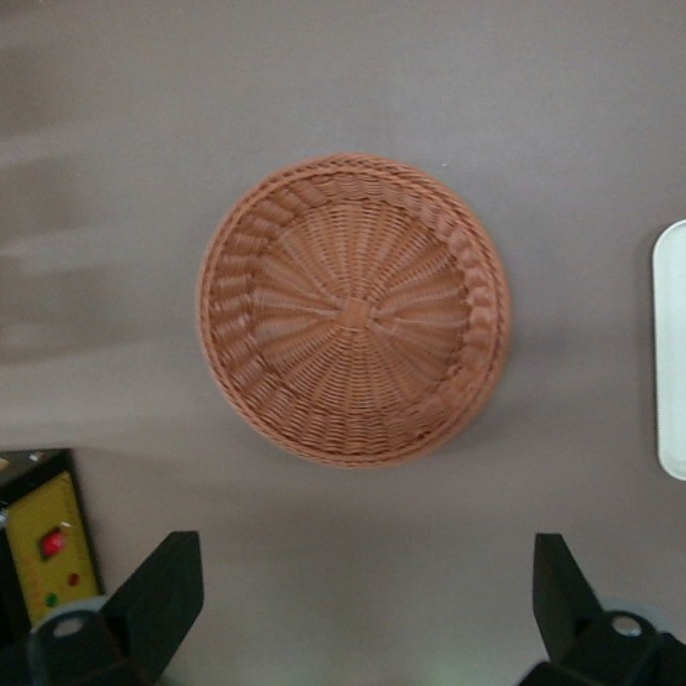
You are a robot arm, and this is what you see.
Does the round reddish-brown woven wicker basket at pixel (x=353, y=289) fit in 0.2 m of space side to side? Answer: No
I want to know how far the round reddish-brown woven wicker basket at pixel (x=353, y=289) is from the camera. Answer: Around 55.9 cm
